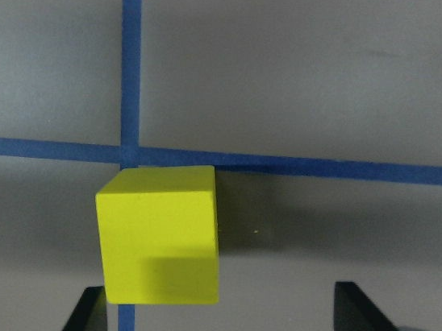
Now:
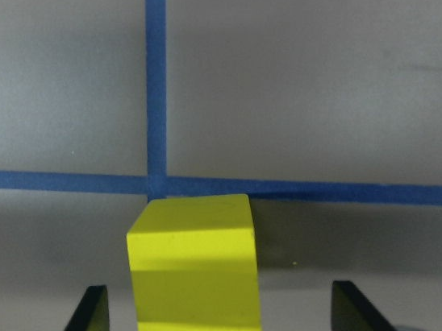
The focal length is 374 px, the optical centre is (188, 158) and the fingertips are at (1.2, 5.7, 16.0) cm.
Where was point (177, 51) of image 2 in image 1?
[151, 28]
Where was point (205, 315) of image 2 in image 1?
[166, 270]
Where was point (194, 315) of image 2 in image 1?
[156, 270]
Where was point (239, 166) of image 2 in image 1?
[207, 139]
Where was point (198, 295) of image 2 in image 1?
[159, 252]
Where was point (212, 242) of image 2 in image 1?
[175, 203]
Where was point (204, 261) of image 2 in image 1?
[167, 220]
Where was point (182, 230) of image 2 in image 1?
[147, 192]
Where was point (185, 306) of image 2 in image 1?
[148, 262]
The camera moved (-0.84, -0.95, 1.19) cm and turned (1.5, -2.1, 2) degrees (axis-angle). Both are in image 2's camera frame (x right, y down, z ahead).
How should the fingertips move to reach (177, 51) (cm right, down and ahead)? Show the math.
Match in image 1: (151, 28)
Lens distortion: small
Corrected for the turn = (151, 28) rotated by (-1.5, 2.1, -2) degrees = (161, 40)
Shift in x = 161 - 177 = -16 px
Pixels from centre = 161 - 188 = -27 px
Depth = (focal length * move right - pixels from centre * move ahead) / shift = (374 * (-0.84) - (-27) * 1.19) / (-16) = (-314.16 - (-32.13)) / (-16) = -282.03 / (-16) = 17.6 cm
Right of the camera = (x - centre x) * depth / focal length = (177 - 188) * 17.6 / 374 = -0.5 cm
Down from the camera = (y - centre y) * depth / focal length = (51 - 158) * 17.6 / 374 = -5.0 cm
Offset = (right, down, depth) - fingertips = (-0.5, -5.0, 17.6) - (1.2, 5.7, 16.0) = (-1.7, -10.7, 1.6) cm
Between the fingers? no
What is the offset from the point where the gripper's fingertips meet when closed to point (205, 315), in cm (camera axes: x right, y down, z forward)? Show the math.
Match in image 1: (166, 270)
Lens distortion: small
Corrected for the turn = (166, 270) rotated by (-1.5, 2.1, -2) degrees = (184, 281)
Shift in y = 281 - 315 = -34 px
Pixels from centre = 281 - 158 = 123 px
Depth = (focal length * move down - pixels from centre * move ahead) / shift = (374 * (-0.95) - 123 * 1.19) / (-34) = (-355.3 - 146.37) / (-34) = -501.67 / (-34) = 14.8 cm
Right of the camera = (x - centre x) * depth / focal length = (205 - 188) * 14.8 / 374 = 0.7 cm
Down from the camera = (y - centre y) * depth / focal length = (315 - 158) * 14.8 / 374 = 6.2 cm
Offset = (right, down, depth) - fingertips = (0.7, 6.2, 14.8) - (1.2, 5.7, 16.0) = (-0.5, 0.5, -1.2) cm
Between the fingers? yes
